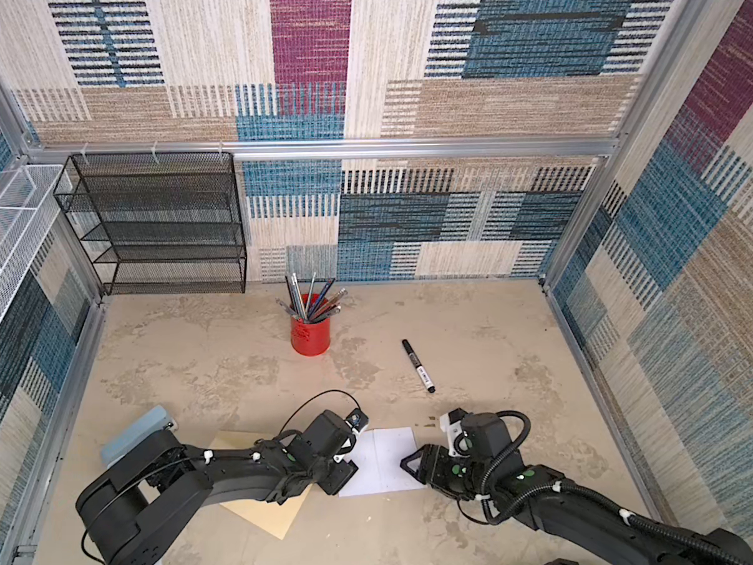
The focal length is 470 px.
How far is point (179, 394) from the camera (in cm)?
103.2
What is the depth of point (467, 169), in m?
1.027
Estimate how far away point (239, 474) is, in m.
0.563
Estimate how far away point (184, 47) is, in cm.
81.4
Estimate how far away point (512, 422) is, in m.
0.979
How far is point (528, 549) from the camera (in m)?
0.826
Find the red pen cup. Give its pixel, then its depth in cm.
(309, 337), 103.6 cm
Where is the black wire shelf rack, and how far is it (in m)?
(146, 222), 1.105 m
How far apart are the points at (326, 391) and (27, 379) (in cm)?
61.1
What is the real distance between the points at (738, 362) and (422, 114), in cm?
66.9
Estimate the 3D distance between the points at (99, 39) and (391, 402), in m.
0.863
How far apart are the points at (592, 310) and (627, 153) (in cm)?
34.0
